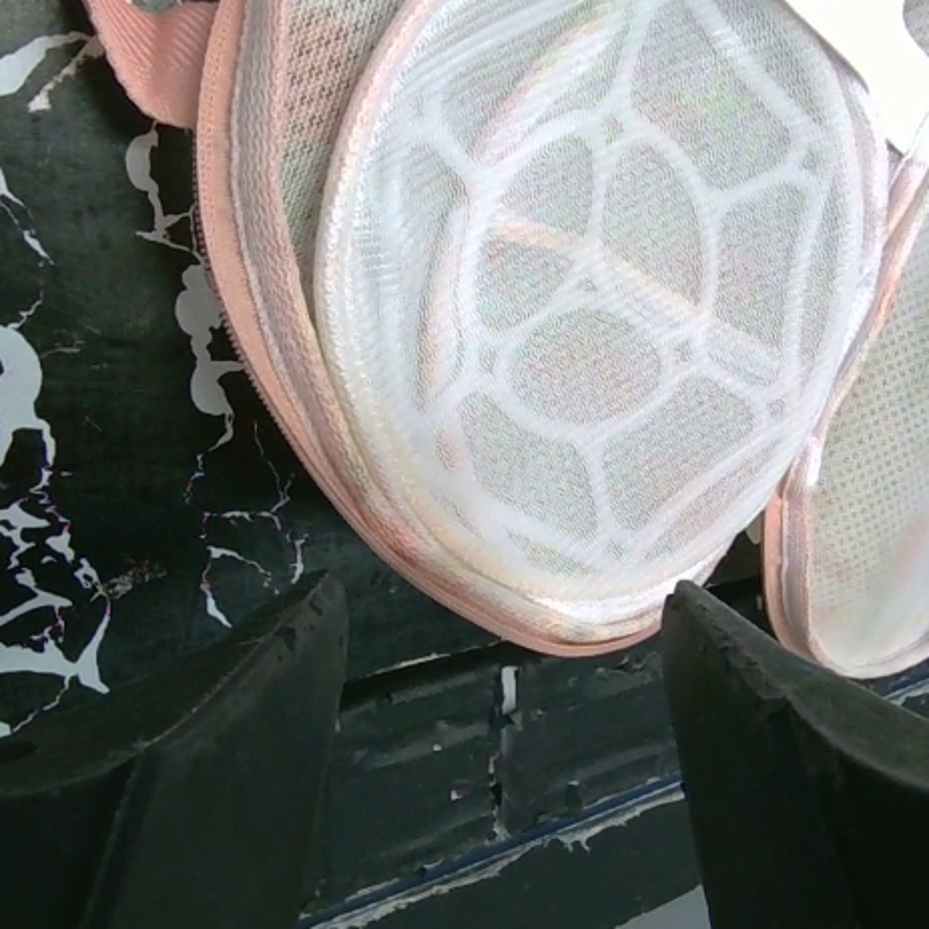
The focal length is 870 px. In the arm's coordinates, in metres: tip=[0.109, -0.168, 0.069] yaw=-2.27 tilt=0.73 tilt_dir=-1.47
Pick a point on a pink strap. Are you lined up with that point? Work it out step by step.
Pink strap: at (155, 41)
Spot straight below the gripper: (443, 547)
Offset right in the image ≈ -0.035 m
Offset up in the image ≈ 0.087 m
Image right, in the arm's axes = (cos(yaw), sin(yaw)) = (cos(-2.27), sin(-2.27)) = (-0.644, -0.765)
Image up, in the arm's axes = (-sin(yaw), cos(yaw)) = (0.765, -0.644)
Move = offset right × image right + offset up × image up = -0.035 × (-0.644, -0.765) + 0.087 × (0.765, -0.644) = (0.089, -0.029) m
Goal = tip + move = (0.109, -0.168) + (0.089, -0.029) = (0.198, -0.197) m
Length of the move = √(0.089² + (-0.029)²) = 0.094 m
Lined up (within 0.02 m)? 0.094 ≥ 0.02, so no
